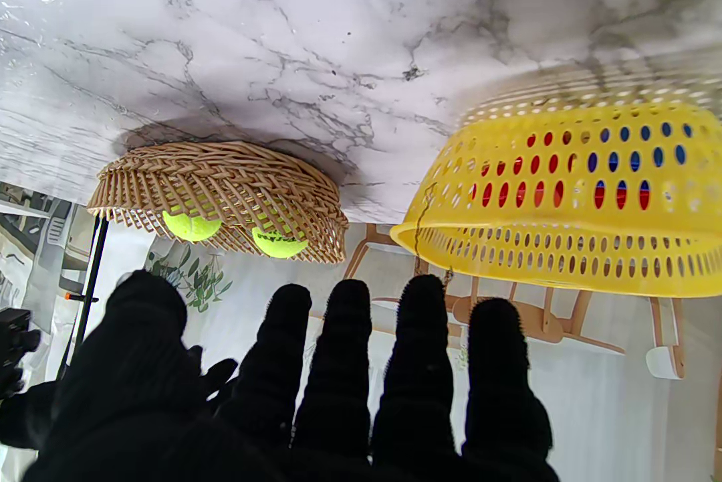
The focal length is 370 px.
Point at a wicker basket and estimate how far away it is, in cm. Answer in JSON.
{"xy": [235, 181], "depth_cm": 27.8}
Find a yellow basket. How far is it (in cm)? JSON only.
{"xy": [594, 198], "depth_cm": 14.0}
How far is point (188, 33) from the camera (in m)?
0.179
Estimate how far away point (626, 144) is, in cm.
14.6
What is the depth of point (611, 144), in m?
0.149
